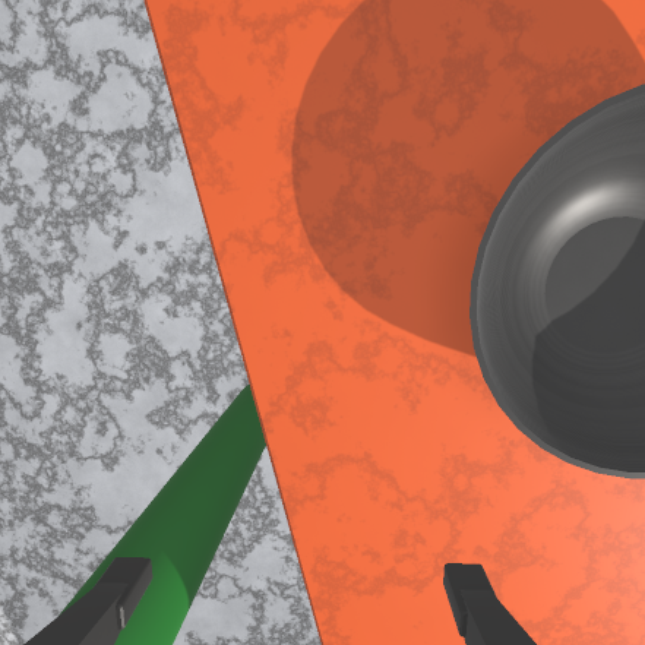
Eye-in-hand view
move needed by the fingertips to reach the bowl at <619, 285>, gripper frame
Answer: right 6.1 inches / up 2.6 inches / forward 6.1 inches
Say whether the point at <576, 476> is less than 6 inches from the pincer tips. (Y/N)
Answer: N
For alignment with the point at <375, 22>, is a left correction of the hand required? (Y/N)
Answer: N
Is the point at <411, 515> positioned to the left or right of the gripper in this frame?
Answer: right
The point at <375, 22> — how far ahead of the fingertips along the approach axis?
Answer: 6.4 inches
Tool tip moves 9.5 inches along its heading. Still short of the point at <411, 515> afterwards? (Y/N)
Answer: N
